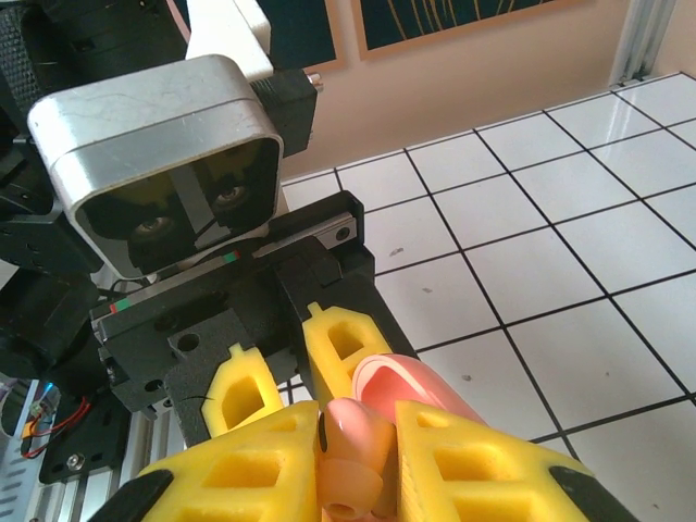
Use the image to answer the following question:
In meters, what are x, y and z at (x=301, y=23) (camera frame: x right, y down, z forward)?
(-0.057, -0.300, 0.529)

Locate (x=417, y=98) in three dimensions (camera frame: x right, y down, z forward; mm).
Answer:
(101, -244, 625)

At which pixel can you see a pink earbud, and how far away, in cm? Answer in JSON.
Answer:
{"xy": [359, 430], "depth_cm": 8.3}

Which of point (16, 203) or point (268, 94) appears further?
point (16, 203)

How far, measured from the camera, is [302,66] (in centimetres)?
56.6

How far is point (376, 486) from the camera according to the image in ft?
0.26

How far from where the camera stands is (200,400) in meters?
0.11

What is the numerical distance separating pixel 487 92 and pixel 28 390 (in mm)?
695

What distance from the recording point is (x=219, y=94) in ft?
0.27

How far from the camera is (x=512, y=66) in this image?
621 mm

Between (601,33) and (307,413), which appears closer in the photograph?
(307,413)

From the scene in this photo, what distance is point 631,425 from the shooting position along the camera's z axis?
31.4 cm

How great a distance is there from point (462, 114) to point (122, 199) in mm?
656

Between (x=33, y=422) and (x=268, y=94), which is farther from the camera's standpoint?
(x=33, y=422)

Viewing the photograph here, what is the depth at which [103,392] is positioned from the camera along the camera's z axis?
15.75 inches

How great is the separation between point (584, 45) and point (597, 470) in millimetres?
591

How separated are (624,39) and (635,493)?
0.63 metres

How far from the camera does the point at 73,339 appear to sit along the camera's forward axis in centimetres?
35.2
